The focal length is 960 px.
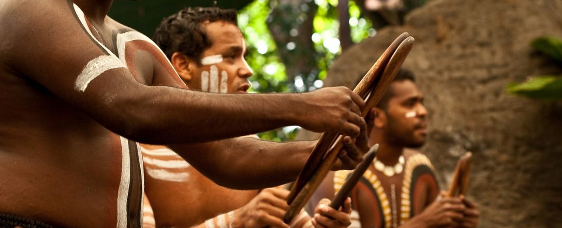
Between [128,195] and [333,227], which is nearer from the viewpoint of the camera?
[128,195]

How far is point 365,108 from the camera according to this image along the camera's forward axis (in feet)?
7.45

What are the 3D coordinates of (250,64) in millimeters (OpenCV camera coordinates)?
(-360, -585, 11487)

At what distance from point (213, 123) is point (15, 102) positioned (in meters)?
0.46

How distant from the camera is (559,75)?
697 cm

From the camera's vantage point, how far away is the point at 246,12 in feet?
41.7

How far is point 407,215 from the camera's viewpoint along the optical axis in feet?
15.7

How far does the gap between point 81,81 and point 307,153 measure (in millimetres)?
670

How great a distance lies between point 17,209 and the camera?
2068 mm

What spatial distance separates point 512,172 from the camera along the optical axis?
6873 millimetres

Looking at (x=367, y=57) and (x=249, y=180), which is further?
(x=367, y=57)

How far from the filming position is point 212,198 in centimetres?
352

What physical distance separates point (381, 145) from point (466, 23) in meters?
3.07

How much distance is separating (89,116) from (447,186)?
503cm

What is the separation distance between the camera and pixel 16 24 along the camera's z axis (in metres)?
2.09

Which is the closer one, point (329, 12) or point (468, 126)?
point (468, 126)

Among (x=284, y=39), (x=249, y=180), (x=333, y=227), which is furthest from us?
(x=284, y=39)

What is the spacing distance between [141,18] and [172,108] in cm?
420

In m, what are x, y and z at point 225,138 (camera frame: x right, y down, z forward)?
(-0.12, 0.05, 2.03)

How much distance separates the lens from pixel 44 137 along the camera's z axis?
6.93 feet

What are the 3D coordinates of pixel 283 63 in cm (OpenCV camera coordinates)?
(3, -57, 1094)

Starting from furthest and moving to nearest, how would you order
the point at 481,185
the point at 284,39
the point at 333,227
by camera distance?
the point at 284,39, the point at 481,185, the point at 333,227

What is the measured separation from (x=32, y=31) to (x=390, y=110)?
10.2 feet
